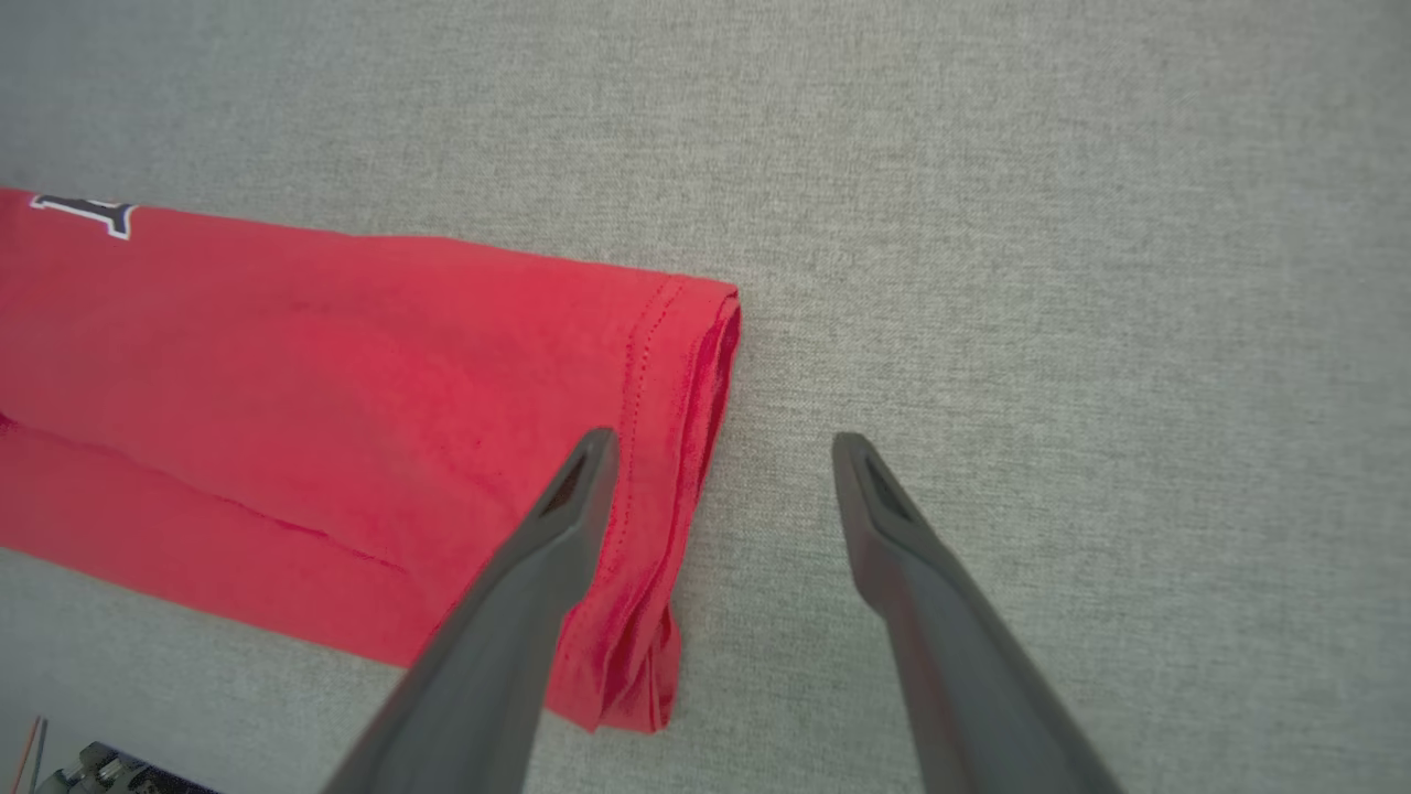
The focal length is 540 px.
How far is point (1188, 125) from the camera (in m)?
0.142
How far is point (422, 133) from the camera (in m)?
0.180
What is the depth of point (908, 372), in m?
0.143
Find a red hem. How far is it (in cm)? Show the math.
Pixel: (661, 441)
Edges: (606, 724), (693, 290)
Size in pixels = sqrt((693 - 606)**2 + (724 - 290)**2) = 443 px
Actual size ~ 11.5 cm
Distance = focal length * actual size / size in pixels = 540 * 11.5 / 443 = 14.0 cm
